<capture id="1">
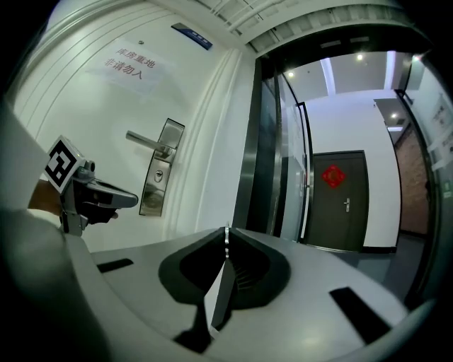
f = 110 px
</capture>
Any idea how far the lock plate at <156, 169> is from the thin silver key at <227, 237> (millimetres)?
around 311 millimetres

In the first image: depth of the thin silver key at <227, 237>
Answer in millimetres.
around 103 millimetres

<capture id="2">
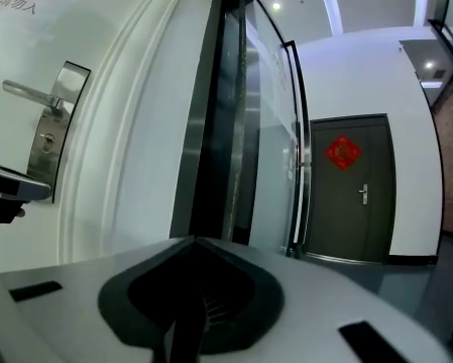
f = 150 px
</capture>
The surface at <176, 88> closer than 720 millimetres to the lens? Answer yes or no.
yes

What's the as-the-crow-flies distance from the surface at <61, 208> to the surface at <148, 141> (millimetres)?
around 262 millimetres

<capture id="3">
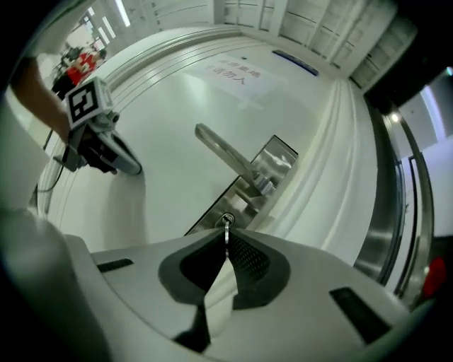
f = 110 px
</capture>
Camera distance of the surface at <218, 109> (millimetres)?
around 238 millimetres

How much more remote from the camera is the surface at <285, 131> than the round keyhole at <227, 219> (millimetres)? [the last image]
around 57 millimetres

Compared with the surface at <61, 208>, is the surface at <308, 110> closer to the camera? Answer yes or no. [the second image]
no

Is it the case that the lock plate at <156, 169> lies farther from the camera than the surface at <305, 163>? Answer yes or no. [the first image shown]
no

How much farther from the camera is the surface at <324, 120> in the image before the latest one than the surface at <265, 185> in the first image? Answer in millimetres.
2189 millimetres

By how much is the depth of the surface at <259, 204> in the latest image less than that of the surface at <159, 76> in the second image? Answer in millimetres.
174 millimetres

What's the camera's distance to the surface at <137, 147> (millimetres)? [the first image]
around 268 millimetres

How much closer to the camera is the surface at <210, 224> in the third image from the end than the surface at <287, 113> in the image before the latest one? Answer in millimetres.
492 millimetres

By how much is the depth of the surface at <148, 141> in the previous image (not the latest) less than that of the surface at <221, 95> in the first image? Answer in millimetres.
87 millimetres

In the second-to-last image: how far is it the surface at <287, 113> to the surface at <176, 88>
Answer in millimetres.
around 725 millimetres

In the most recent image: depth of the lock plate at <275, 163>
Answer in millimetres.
around 204 millimetres

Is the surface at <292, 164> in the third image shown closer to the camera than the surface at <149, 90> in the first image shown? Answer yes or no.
yes

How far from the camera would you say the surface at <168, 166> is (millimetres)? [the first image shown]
around 325 millimetres

